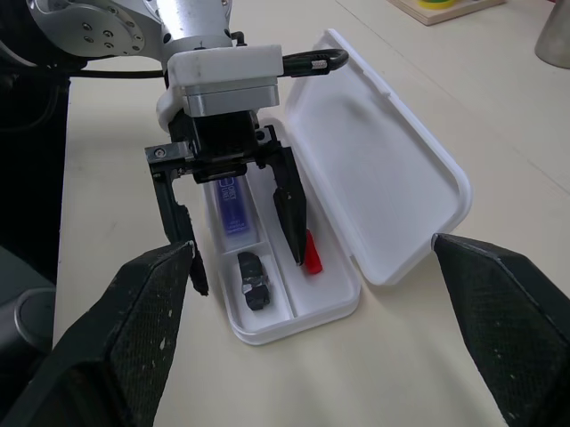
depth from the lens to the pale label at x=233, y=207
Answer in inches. 11in
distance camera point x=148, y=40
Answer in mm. 219mm
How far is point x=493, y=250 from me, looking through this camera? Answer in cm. 8cm
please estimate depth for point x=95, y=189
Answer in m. 0.30m
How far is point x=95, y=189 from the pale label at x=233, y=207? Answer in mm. 131mm
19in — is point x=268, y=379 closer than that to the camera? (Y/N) Y
